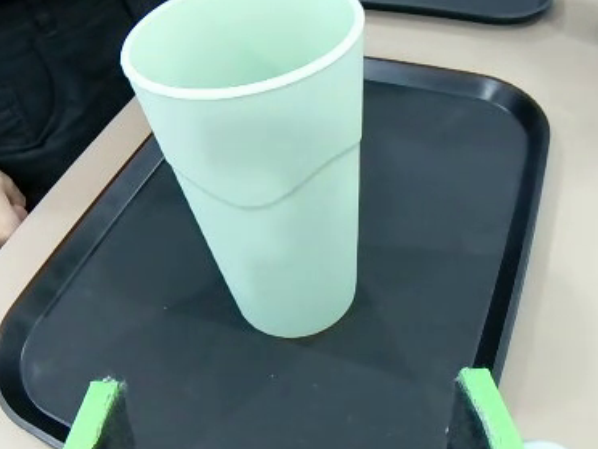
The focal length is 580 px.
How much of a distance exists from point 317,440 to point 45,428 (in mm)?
139

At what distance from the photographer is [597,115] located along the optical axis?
1.268 ft

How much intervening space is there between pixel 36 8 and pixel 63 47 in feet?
0.146

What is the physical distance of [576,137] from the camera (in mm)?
373

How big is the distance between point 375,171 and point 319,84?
0.637 feet

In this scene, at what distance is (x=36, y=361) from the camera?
0.303 m

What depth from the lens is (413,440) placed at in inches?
9.89

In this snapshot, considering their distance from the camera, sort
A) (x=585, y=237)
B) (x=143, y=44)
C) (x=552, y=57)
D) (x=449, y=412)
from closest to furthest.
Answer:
(x=143, y=44), (x=449, y=412), (x=585, y=237), (x=552, y=57)

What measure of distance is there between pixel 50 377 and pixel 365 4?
0.413 m

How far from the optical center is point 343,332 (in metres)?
0.294

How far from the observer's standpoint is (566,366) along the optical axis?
0.266 metres

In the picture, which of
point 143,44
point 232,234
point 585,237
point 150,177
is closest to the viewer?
point 143,44

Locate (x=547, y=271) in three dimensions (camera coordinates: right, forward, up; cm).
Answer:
(13.9, 30.5, -2.6)

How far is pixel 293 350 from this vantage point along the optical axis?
291mm

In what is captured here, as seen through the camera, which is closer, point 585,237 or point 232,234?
point 232,234

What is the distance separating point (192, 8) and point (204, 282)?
161 millimetres

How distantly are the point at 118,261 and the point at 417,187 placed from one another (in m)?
0.189

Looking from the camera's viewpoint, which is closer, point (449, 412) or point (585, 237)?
point (449, 412)

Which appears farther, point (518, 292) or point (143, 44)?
point (518, 292)

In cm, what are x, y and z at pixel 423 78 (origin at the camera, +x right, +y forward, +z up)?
(9.4, 42.2, 11.0)

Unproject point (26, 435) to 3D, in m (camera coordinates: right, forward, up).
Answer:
(-0.146, 0.276, -0.113)

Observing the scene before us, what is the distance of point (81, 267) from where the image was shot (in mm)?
345

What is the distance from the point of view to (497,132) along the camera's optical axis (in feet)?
1.243
